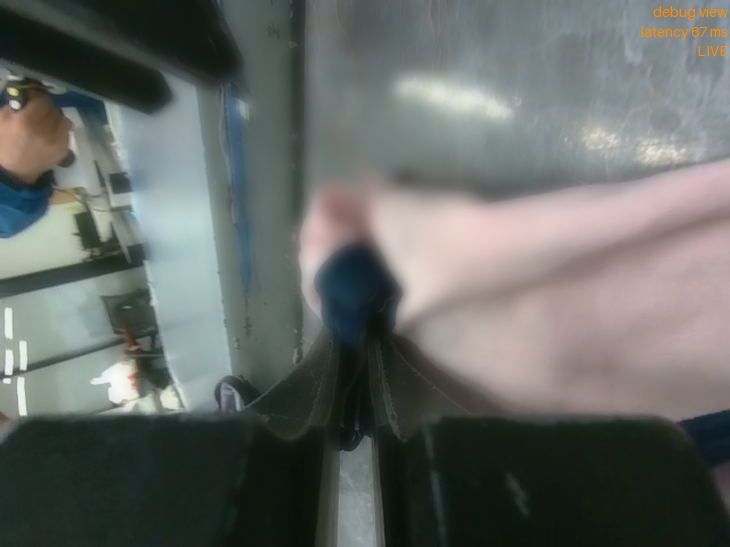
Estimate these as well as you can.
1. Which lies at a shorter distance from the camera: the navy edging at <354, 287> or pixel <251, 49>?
the navy edging at <354, 287>
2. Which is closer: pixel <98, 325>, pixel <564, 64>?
pixel <564, 64>
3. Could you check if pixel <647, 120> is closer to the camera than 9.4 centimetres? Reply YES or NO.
YES
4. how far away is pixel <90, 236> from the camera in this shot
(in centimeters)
379.5 centimetres
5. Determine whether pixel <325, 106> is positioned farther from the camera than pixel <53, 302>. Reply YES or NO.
NO
